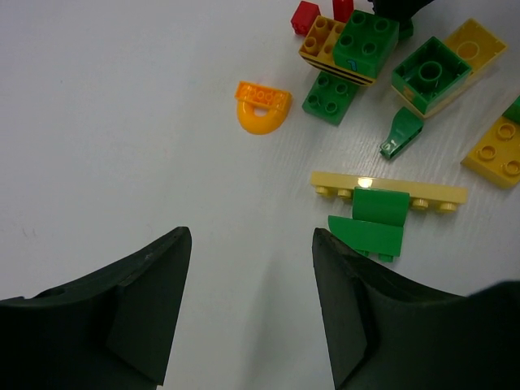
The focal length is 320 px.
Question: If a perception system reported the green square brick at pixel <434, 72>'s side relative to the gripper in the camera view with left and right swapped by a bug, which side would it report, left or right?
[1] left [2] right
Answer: [1] left

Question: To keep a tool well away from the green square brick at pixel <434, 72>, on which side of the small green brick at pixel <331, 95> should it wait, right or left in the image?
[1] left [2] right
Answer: [1] left

